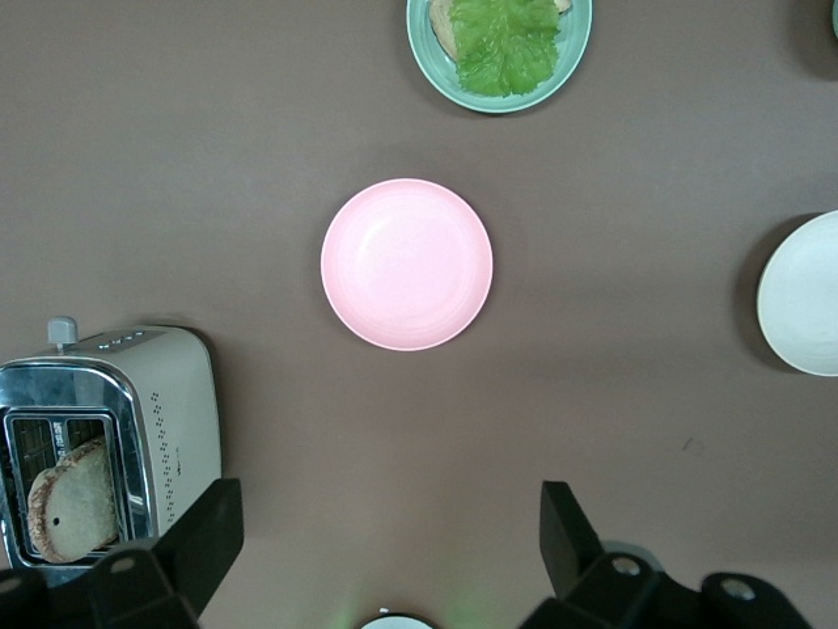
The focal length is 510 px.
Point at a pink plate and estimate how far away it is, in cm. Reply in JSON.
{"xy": [406, 261], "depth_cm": 60.8}
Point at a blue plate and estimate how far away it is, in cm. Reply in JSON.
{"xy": [437, 66], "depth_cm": 56.0}
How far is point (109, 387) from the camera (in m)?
0.461
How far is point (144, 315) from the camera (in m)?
0.629
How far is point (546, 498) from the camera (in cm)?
14.2
